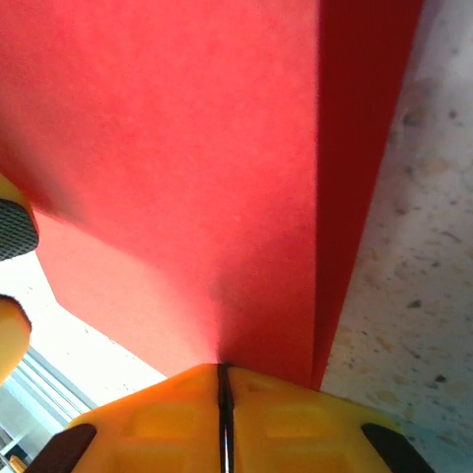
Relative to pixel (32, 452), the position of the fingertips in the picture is higher.
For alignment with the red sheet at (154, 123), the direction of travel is left.
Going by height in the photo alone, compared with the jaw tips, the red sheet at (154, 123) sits higher.
